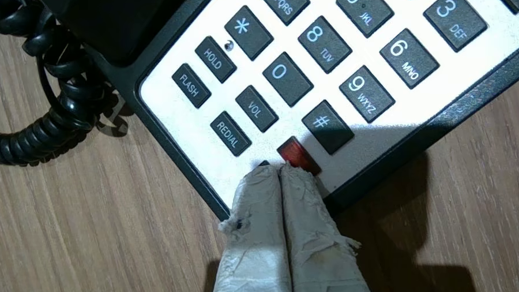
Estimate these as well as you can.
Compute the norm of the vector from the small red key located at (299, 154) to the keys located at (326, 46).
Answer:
34 millimeters
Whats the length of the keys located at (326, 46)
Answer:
15 millimeters
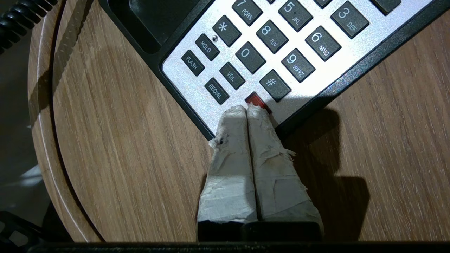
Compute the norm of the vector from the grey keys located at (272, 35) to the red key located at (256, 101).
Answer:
35 millimeters
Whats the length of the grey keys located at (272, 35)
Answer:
15 millimeters
